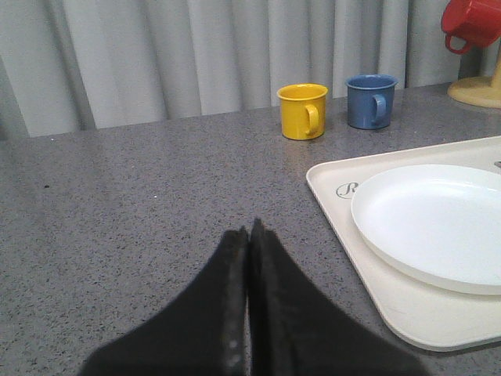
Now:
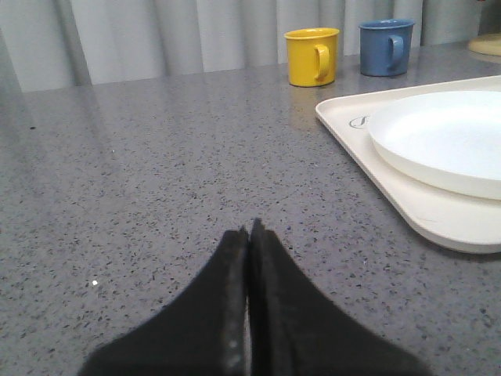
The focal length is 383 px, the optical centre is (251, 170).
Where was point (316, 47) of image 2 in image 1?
[306, 107]
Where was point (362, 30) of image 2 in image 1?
[349, 88]
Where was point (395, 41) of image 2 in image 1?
[379, 101]
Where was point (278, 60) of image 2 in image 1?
[271, 103]
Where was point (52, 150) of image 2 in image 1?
[68, 215]
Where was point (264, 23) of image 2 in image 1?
[258, 69]
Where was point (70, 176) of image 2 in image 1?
[88, 249]
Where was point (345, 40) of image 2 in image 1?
[334, 84]
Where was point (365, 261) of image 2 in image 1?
hidden
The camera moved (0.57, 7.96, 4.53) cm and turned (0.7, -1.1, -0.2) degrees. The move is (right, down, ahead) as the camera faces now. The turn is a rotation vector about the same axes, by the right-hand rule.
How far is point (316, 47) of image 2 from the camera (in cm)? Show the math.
Match in image 1: (306, 107)
Lens distortion: small
Corrected for the turn = (306, 107) rotated by (-0.7, 1.1, 0.2) degrees = (314, 112)
Disparity in y = 112 - 47 = 65 px
Pixels from centre = 112 - 170 = -58 px
Depth = (focal length · move down - pixels from centre · move ahead) / disparity = (383 · 7.96 - (-58) · 4.53) / 65 = (3048.68 - (-262.74)) / 65 = 3311.42 / 65 = 50.9 cm
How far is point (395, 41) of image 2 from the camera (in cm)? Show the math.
Match in image 1: (379, 101)
Lens distortion: small
Corrected for the turn = (379, 101) rotated by (-0.7, 1.1, 0.2) degrees = (387, 106)
Disparity in y = 106 - 41 = 65 px
Pixels from centre = 106 - 170 = -64 px
Depth = (focal length · move down - pixels from centre · move ahead) / disparity = (383 · 7.96 - (-64) · 4.53) / 65 = (3048.68 - (-289.92)) / 65 = 3338.6 / 65 = 51.4 cm
